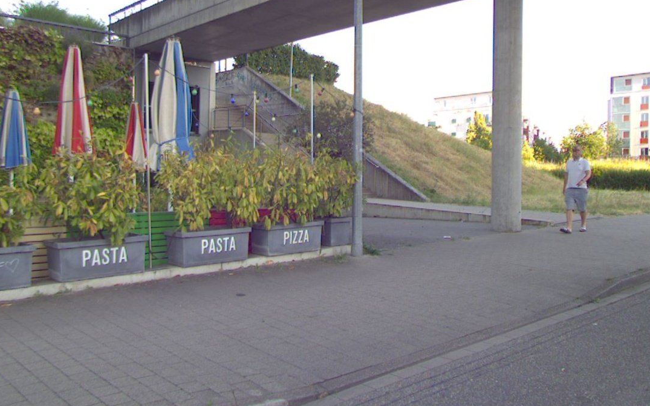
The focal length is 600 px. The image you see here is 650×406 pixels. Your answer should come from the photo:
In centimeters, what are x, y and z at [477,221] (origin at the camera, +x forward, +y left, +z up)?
(1437, -360, -41)

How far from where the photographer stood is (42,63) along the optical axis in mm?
18930

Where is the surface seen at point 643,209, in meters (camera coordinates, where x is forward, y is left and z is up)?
(17.45, -9.01, -0.16)

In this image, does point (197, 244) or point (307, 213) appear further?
point (307, 213)

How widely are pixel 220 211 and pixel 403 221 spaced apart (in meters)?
7.37

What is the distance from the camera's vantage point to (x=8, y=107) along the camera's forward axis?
15137mm

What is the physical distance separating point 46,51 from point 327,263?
1509 cm

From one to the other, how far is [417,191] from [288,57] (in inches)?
463

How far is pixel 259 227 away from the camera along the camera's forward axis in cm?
827

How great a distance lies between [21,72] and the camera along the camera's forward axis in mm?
18320

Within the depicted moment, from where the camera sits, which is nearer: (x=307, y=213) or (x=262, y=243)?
(x=262, y=243)

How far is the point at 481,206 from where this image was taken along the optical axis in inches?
688

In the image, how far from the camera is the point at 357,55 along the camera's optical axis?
347 inches

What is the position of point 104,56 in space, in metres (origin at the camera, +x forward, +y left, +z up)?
(20.40, 7.71, 4.93)

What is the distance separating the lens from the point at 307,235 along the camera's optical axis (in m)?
8.55

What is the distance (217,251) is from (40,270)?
6.71 feet

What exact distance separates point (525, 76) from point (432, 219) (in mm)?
4245

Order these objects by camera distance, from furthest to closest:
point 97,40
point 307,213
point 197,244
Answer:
point 97,40
point 307,213
point 197,244

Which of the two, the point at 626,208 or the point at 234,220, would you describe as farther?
the point at 626,208

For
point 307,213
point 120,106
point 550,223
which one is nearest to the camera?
point 307,213

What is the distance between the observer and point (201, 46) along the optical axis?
21.3m

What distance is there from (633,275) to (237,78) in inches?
883

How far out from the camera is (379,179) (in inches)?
846
